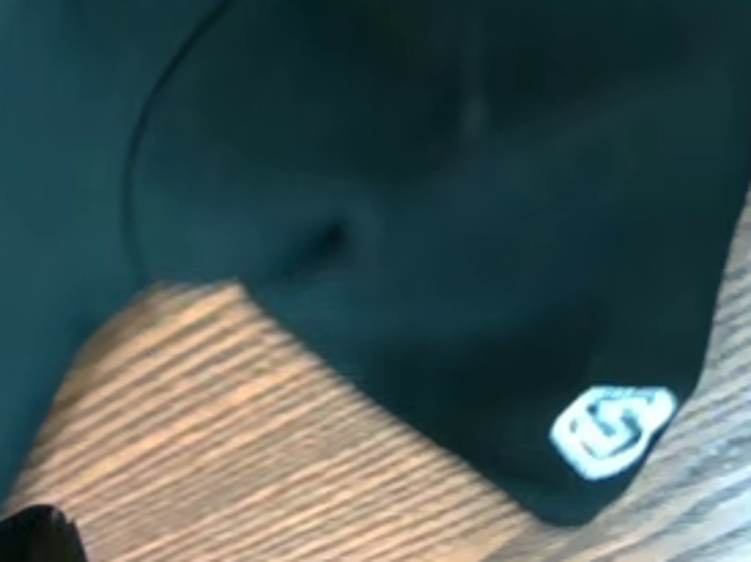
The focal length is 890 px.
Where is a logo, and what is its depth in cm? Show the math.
Location: (615, 418)
Opposite edges: (583, 392), (643, 452)
Apparent span = √((643 - 583)² + (452 - 392)²) = 85 px
True span ≈ 1.6 cm
Depth = focal length × true span / apparent span = 890 × 1.6 / 85 = 16.8 cm
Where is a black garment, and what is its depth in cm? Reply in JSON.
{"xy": [297, 17], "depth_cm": 16.0}
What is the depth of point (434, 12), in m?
0.150
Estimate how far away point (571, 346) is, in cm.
16.0
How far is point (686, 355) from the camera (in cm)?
15.4
